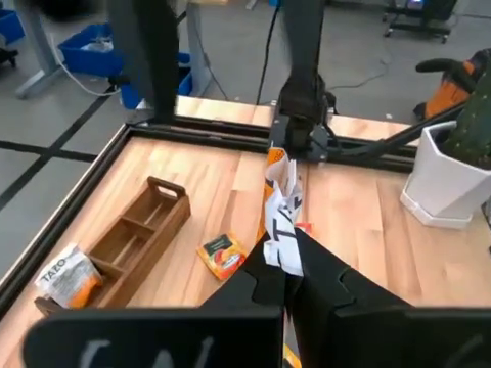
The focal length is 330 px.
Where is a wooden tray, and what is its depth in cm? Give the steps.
Position in the image: (124, 255)
Edge pixels: (108, 228), (156, 262)
Apparent size = √((156 - 108)² + (262 - 228)²) = 59 px
Real size ≈ 8.8 cm
Depth = focal length × real size / apparent size = 330 × 8.8 / 59 = 49.2 cm
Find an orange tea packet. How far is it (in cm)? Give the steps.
Position in the image: (222, 254)
Edge pixels: (207, 266), (239, 243)
Apparent size = √((239 - 207)² + (266 - 243)²) = 39 px
Real size ≈ 6.2 cm
Depth = focal length × real size / apparent size = 330 × 6.2 / 39 = 52.5 cm
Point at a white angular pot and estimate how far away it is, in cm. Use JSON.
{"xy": [449, 187], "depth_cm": 52.1}
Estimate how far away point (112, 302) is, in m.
0.422
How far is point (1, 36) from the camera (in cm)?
275.0
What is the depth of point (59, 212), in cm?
54.8
